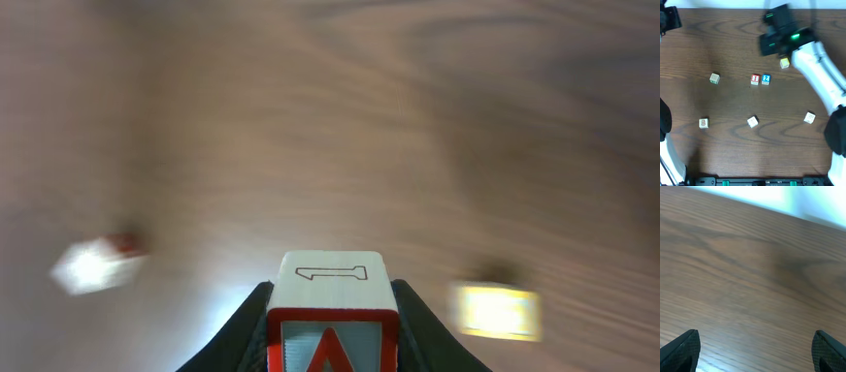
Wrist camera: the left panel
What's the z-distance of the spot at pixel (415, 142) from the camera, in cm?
26.3 centimeters.
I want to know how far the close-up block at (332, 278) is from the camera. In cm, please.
8.6 centimeters.
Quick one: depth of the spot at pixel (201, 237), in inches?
11.0 inches.
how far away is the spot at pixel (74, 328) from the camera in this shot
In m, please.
0.285 meters.
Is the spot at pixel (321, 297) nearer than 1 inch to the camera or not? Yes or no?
No.
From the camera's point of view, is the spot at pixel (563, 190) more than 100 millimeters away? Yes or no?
Yes.
